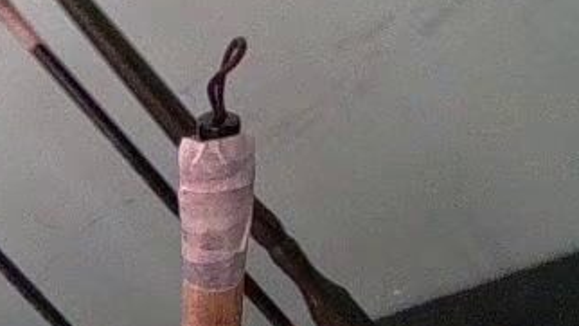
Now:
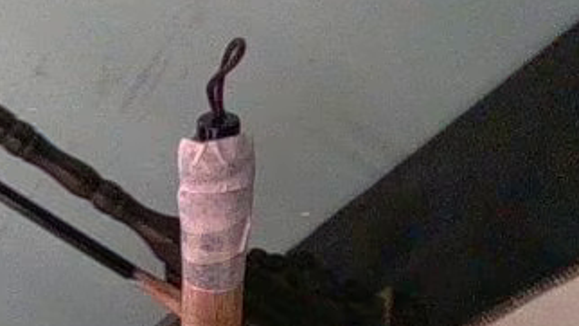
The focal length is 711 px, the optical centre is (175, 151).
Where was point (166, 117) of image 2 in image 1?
[298, 167]
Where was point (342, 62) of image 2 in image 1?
[489, 165]
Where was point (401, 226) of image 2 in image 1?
out of view
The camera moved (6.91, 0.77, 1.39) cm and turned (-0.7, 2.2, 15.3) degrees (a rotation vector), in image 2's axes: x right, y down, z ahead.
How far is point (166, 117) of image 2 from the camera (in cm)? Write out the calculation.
In image 1: (298, 167)
Lens distortion: small
With the camera's turn undone = (298, 167) rotated by (0.7, -2.2, -15.3) degrees = (269, 129)
Parallax in x = 269 - 166 = 103 px
Pixels from centre = 269 - 175 = 94 px
Depth = (focal length * move right - pixels from centre * move ahead) / parallax = (711 * 6.91 - 94 * 1.39) / 103 = (4913.01 - 130.66) / 103 = 4782.35 / 103 = 46.4 cm
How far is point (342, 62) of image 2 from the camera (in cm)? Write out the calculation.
In image 1: (489, 165)
Lens distortion: small
With the camera's turn undone = (489, 165) rotated by (0.7, -2.2, -15.3) degrees = (449, 78)
Parallax in x = 449 - 342 = 107 px
Pixels from centre = 449 - 175 = 274 px
Depth = (focal length * move right - pixels from centre * move ahead) / parallax = (711 * 6.91 - 274 * 1.39) / 107 = (4913.01 - 380.86) / 107 = 4532.15 / 107 = 42.4 cm
